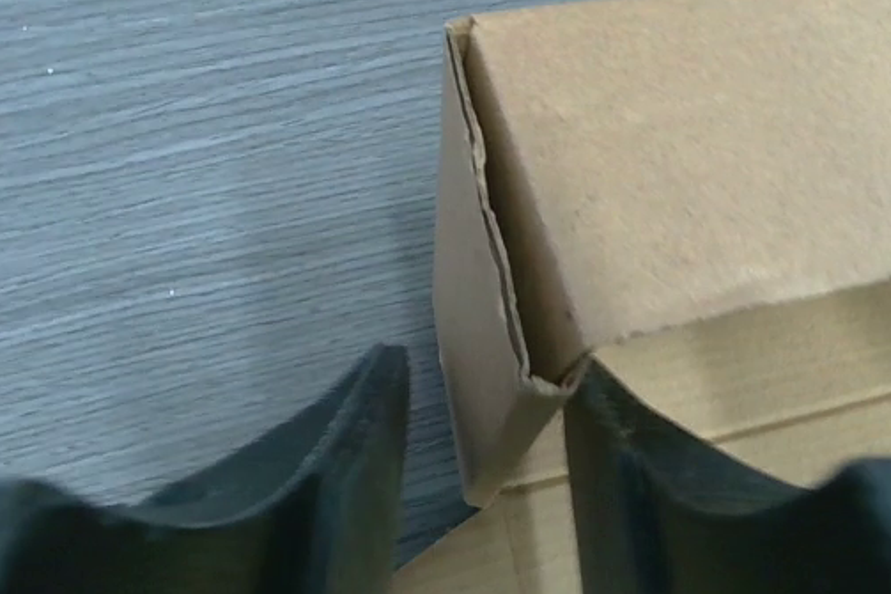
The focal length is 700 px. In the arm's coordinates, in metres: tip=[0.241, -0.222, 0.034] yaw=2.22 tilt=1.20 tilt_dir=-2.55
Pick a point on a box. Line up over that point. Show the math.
Box: at (776, 194)
Going straight down, the gripper lands at: (485, 370)
Gap right in the image ≈ 0.025 m
Gap up in the image ≈ 0.008 m
Image right, in the arm's axes = (cos(yaw), sin(yaw)) = (cos(2.22), sin(2.22)) = (-0.605, 0.797)
Image up, in the arm's axes = (-sin(yaw), cos(yaw)) = (-0.797, -0.605)
Move = gap right × image right + gap up × image up = 0.025 × (-0.605, 0.797) + 0.008 × (-0.797, -0.605) = (-0.022, 0.015) m
New position = tip + move = (0.241, -0.222) + (-0.022, 0.015) = (0.219, -0.207) m
Distance to move = √((-0.022)² + 0.015²) = 0.027 m
Lined up already (within 0.02 m)? 0.027 ≥ 0.02, so no
